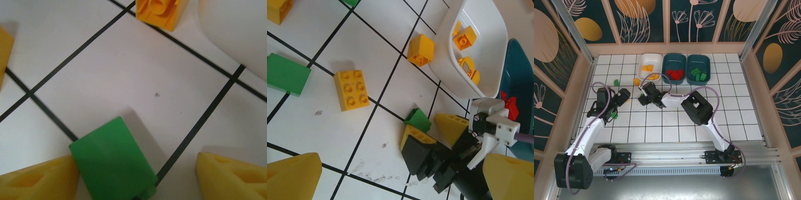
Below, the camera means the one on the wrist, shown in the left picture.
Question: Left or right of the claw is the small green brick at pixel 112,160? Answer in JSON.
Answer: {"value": "left"}

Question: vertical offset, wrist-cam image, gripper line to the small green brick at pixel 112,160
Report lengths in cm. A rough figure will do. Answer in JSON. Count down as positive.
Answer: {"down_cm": -1}

